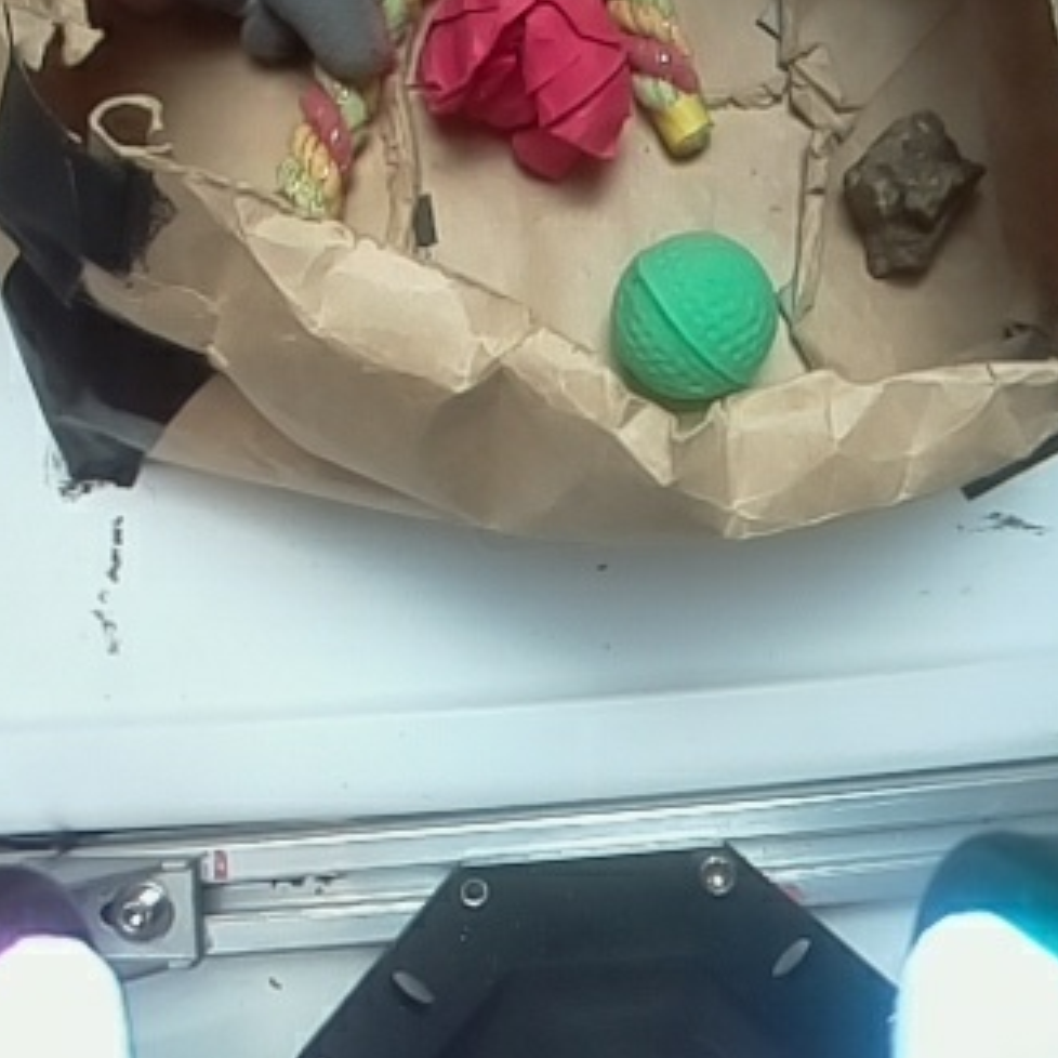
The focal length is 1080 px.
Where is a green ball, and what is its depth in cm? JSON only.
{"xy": [699, 319], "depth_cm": 26.4}
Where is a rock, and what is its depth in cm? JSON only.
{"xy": [916, 196], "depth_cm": 26.6}
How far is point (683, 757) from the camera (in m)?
0.276
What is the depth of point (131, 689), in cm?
28.0
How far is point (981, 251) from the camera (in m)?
0.291
